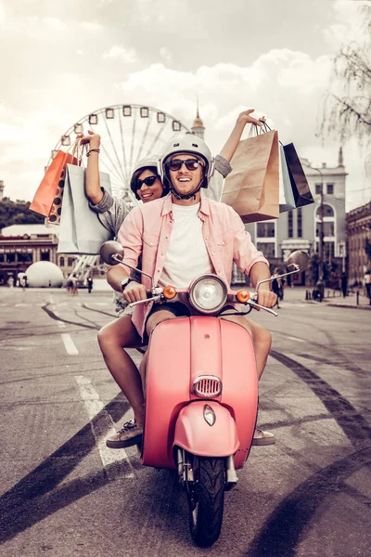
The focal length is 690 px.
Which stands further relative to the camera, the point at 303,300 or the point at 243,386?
the point at 303,300

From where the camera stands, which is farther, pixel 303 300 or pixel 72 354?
pixel 303 300

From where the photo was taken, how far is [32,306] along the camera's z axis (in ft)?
80.6

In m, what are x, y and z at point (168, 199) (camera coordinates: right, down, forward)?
(-0.09, -0.42, 3.63)

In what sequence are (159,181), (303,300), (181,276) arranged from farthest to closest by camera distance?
(303,300), (159,181), (181,276)

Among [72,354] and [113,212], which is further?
[72,354]

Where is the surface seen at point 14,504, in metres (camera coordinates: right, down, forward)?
(-0.80, 1.05, 3.23)

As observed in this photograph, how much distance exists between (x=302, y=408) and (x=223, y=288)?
9.51 ft

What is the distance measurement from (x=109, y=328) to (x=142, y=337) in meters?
0.30

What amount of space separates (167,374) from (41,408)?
285 centimetres

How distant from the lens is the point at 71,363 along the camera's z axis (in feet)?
26.9

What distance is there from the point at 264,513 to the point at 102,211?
6.89ft

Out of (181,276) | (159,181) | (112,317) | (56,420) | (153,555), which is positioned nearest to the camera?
(153,555)

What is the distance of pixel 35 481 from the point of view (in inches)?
142

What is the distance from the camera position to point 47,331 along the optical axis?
42.5 feet

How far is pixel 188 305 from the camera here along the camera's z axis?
3.18 m

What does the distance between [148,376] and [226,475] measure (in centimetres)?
54

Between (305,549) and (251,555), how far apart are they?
9.2 inches

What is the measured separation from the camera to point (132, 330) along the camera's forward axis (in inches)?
143

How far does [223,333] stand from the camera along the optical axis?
3.05 m

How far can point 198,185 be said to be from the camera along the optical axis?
3578 mm

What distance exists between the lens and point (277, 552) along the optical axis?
2.71 meters

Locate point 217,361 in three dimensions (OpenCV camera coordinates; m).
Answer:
(0.14, 0.36, 2.97)
